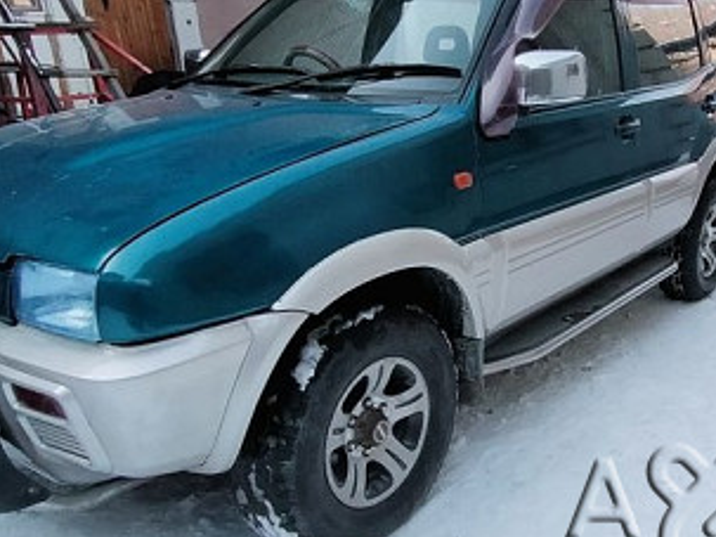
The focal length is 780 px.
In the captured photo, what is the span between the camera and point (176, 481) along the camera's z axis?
9.56 feet

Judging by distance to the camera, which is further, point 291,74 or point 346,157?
point 291,74

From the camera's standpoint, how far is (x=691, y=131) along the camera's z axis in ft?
12.6

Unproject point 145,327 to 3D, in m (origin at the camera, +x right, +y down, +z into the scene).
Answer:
(-0.47, 0.13, 1.89)

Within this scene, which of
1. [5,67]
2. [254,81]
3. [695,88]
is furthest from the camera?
[5,67]

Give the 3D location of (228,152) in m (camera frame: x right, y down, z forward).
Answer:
(-0.34, -0.32, 2.24)

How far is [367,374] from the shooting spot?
2334mm

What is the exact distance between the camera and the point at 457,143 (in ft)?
8.25

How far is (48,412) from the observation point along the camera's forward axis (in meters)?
1.98

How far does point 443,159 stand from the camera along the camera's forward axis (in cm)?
247

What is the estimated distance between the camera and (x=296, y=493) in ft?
7.24

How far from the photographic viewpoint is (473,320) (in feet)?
8.71

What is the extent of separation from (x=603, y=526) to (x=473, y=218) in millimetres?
1106

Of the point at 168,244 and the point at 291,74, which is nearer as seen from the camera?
the point at 168,244

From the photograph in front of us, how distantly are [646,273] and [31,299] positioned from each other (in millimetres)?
2817

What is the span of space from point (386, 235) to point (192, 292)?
601 mm

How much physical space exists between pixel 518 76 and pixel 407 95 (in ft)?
1.26

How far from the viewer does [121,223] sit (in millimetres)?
1949

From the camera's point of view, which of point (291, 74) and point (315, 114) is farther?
point (291, 74)

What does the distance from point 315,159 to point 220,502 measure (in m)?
1.29

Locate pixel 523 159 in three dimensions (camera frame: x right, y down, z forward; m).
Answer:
(0.60, -0.39, 2.77)

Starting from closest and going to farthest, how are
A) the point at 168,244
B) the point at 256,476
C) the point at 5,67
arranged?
the point at 168,244 → the point at 256,476 → the point at 5,67

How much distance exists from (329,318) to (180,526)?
36.4 inches
